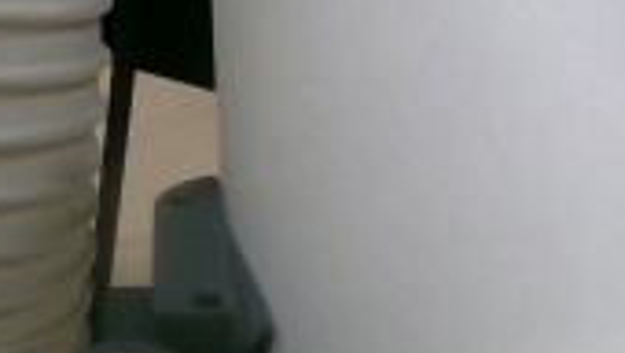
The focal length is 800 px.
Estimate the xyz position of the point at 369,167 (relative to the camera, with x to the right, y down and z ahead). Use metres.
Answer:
(0.005, -0.001, 0.081)

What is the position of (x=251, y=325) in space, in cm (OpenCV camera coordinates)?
(-0.6, 1.6, 8.3)

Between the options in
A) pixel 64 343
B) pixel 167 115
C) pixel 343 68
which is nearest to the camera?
pixel 343 68

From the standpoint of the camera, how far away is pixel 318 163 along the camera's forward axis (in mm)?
86

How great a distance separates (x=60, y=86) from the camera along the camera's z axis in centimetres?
17.2

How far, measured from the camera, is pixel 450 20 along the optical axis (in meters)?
0.083

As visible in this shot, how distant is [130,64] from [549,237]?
16.5 centimetres

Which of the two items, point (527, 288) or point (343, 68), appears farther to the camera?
point (343, 68)

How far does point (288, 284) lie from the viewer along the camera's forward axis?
0.084 meters

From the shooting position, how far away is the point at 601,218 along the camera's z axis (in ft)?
0.219

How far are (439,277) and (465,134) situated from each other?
1.4 cm

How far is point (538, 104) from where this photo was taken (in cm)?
7.4

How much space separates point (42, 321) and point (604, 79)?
0.497ft

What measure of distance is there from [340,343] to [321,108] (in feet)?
0.087

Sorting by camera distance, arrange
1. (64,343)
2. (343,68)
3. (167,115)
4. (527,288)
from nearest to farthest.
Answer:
(527,288) < (343,68) < (64,343) < (167,115)

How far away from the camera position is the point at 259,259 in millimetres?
90

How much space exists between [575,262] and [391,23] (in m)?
0.033

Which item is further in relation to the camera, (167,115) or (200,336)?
(167,115)

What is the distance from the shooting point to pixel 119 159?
216 mm

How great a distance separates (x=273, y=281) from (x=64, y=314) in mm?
126

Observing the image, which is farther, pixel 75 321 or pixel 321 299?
pixel 75 321

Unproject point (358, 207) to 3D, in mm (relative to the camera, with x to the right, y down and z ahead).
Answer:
(4, 3, 80)

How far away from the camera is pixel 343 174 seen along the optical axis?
82 millimetres
